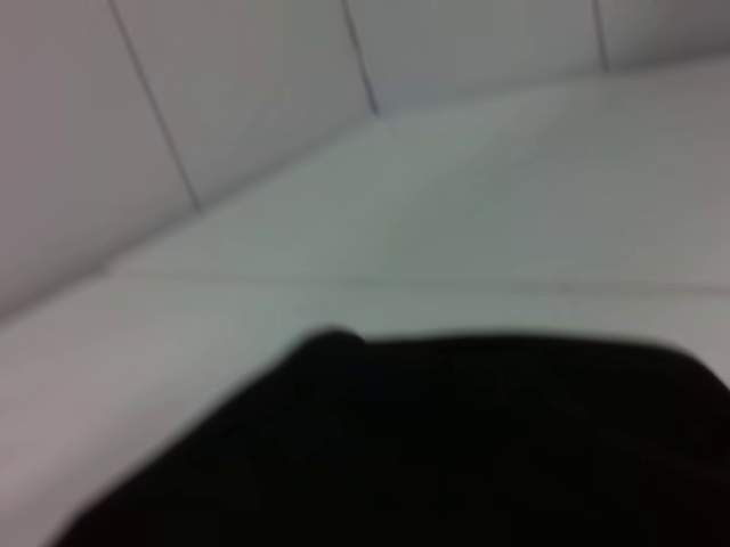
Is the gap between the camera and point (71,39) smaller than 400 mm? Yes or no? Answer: no
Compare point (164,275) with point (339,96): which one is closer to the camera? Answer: point (164,275)
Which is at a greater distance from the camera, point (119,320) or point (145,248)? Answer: point (145,248)
